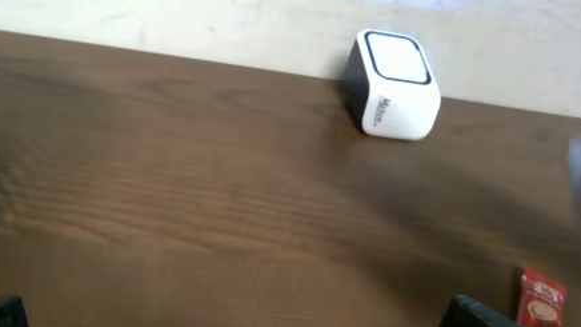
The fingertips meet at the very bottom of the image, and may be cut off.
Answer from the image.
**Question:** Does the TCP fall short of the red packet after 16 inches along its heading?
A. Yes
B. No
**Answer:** B

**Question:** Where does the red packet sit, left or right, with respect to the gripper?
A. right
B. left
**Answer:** A

